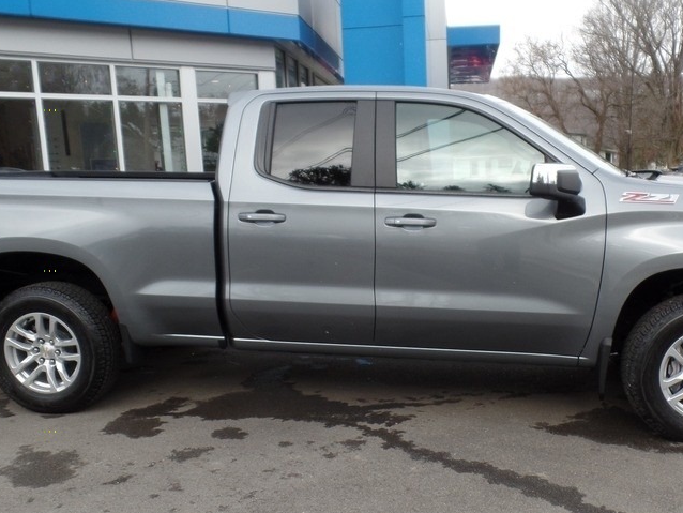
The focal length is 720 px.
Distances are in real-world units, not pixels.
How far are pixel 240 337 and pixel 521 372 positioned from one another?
7.45ft

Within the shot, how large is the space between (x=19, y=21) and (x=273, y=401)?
25.8 feet

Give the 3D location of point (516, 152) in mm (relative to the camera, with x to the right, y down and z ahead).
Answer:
(1015, -598, 4162)

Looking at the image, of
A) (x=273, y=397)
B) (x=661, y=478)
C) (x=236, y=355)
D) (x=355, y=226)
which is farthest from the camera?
(x=236, y=355)

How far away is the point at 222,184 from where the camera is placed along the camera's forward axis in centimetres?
448

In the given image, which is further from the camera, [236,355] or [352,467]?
[236,355]

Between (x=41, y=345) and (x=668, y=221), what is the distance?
3904 mm

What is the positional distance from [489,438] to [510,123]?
6.05 feet

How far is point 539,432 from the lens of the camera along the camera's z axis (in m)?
4.23

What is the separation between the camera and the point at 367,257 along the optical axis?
167 inches

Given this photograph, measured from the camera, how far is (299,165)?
176 inches

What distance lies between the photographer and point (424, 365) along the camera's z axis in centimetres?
570

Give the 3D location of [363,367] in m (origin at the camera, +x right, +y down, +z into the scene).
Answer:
(0.18, 0.89, 5.70)

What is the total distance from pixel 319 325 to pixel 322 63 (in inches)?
531

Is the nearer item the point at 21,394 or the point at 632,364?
the point at 632,364

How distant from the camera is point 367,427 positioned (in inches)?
172

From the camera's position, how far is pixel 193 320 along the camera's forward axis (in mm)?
4556

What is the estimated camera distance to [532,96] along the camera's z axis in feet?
150

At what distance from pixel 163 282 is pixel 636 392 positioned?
2904 millimetres

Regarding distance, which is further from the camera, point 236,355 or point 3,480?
point 236,355

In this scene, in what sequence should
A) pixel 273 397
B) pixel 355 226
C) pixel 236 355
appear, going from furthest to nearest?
pixel 236 355 > pixel 273 397 > pixel 355 226

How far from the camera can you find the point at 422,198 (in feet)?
13.8

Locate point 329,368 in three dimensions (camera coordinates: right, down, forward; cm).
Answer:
(-10, 90, 571)
